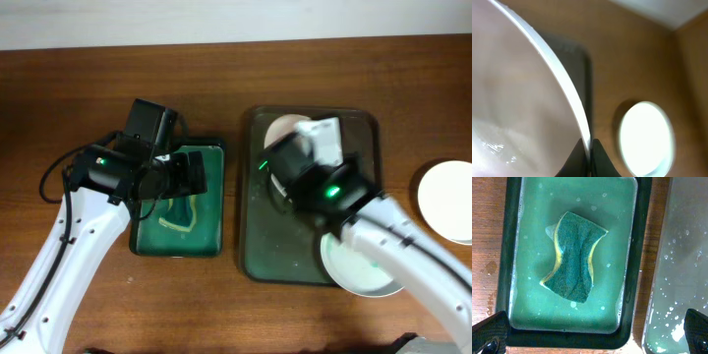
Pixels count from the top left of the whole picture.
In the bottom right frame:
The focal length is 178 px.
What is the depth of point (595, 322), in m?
0.286
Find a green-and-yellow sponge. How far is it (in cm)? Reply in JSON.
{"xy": [573, 257], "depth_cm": 25.6}
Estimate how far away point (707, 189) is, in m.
0.312
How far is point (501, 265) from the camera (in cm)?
23.5
